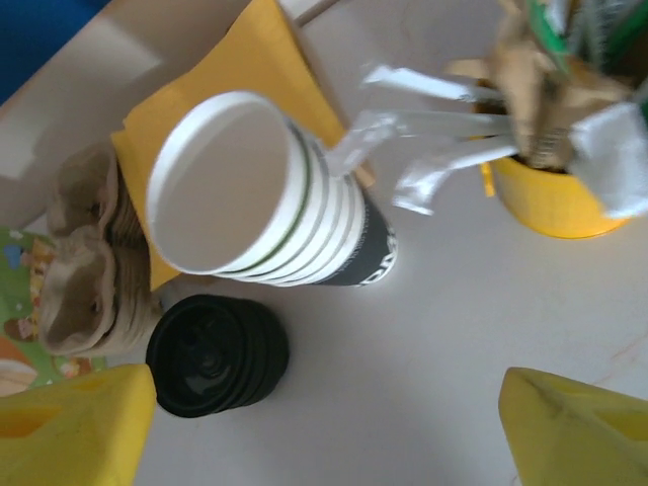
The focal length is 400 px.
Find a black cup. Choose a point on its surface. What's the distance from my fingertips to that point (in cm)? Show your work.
Where the fingertips would meet: at (327, 385), depth ≈ 9.4 cm
Black cup: at (217, 353), depth ≈ 30.9 cm
Forward = object depth - fingertip depth = 30.9 - 9.4 = 21.5 cm
Right of the fingertips ≈ -8.3 cm
Down from the fingertips ≈ 5.3 cm
Total distance = sqrt(forward^2 + right^2 + down^2) = sqrt(21.5^2 + (-8.3)^2 + 5.3^2) = 23.6 cm
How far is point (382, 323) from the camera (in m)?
0.311
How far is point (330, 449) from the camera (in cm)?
30.9
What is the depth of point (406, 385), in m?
0.292
